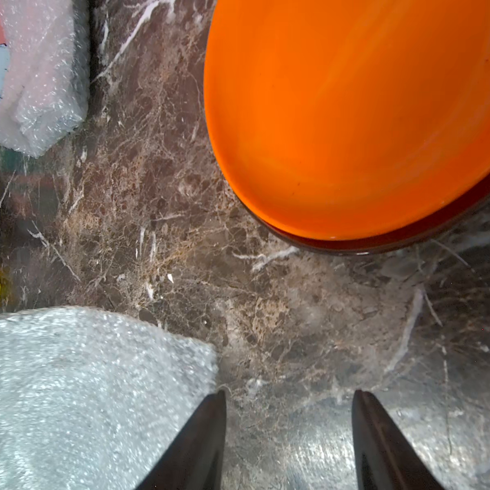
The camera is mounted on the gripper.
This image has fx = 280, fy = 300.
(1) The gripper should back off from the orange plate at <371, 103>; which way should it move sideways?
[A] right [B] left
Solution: B
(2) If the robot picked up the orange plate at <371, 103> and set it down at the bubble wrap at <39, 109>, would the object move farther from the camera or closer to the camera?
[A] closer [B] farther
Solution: B
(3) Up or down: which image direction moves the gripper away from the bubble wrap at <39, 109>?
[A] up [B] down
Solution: B
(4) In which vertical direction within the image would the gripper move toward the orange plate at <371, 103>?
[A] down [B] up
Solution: B
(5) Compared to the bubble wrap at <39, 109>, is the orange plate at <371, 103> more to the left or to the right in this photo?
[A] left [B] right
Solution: B
